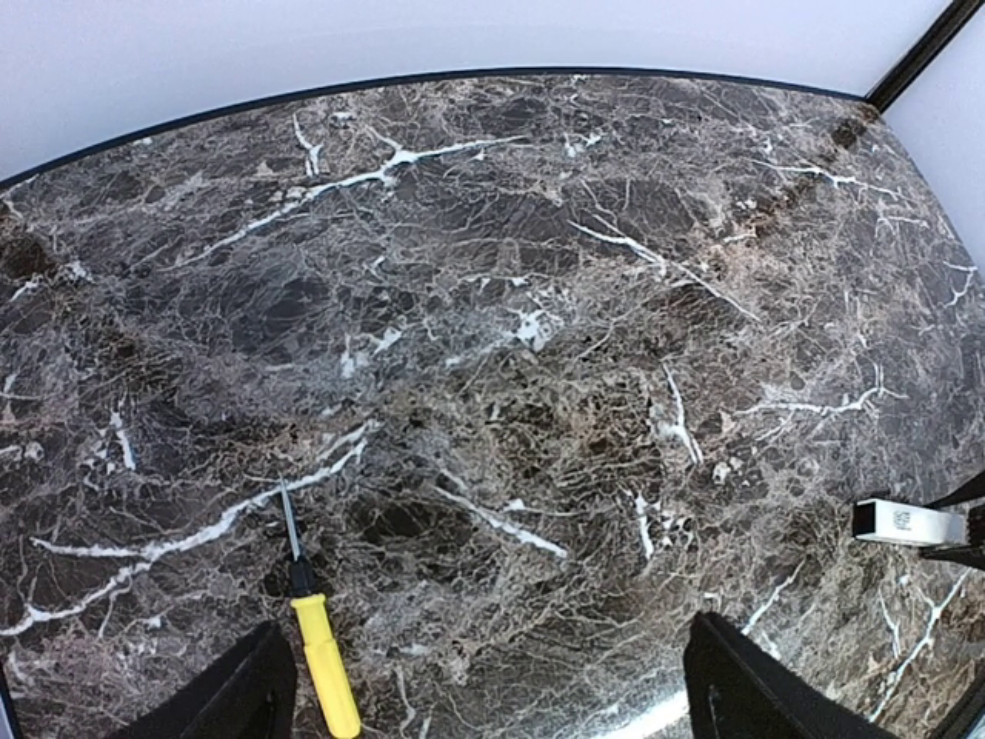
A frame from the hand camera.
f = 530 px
the screwdriver at pixel 327,668 left or right of hand: left
the screwdriver at pixel 327,668 depth value: 23.3cm
up-down alignment to the screwdriver at pixel 327,668, tool frame: 14.6cm down
